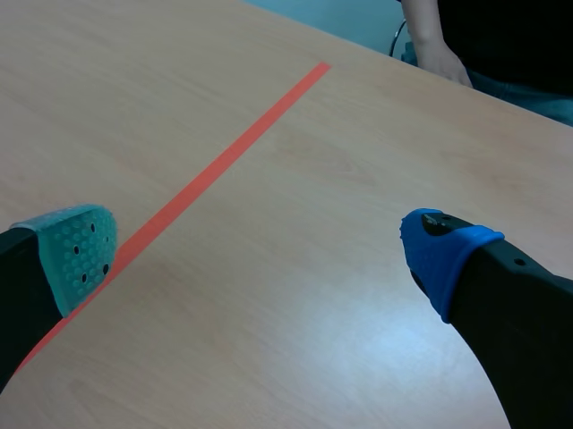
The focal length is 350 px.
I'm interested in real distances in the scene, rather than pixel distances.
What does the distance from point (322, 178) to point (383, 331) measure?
0.182 meters

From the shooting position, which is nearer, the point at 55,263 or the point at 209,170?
the point at 55,263

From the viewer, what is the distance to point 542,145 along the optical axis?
48.8 centimetres

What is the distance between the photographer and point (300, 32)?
1.988ft

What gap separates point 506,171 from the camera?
450 millimetres

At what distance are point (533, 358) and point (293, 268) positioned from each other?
27.7 centimetres

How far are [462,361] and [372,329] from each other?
8.2 centimetres

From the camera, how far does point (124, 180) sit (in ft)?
1.243

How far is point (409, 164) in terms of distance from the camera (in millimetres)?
439

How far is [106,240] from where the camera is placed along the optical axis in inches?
4.06

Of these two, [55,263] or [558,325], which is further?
[55,263]

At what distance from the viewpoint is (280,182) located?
39.9 cm

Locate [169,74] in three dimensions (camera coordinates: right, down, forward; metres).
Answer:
(-0.176, -0.199, 0.500)

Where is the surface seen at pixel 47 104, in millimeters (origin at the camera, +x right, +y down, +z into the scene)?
(-312, -139, 439)

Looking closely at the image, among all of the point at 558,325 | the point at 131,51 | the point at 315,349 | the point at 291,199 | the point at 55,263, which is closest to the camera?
the point at 558,325

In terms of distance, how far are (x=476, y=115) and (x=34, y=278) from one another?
0.569 meters

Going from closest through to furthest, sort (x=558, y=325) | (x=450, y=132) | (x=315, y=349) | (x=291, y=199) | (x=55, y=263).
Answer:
(x=558, y=325) < (x=55, y=263) < (x=315, y=349) < (x=291, y=199) < (x=450, y=132)

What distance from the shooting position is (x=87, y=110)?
0.440 metres

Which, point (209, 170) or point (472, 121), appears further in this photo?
point (472, 121)

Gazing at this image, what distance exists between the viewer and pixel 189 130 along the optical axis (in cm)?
43.4

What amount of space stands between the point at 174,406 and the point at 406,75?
0.545 m

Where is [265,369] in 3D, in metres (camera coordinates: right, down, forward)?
(-0.022, 0.127, 0.282)

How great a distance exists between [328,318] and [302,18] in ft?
3.209
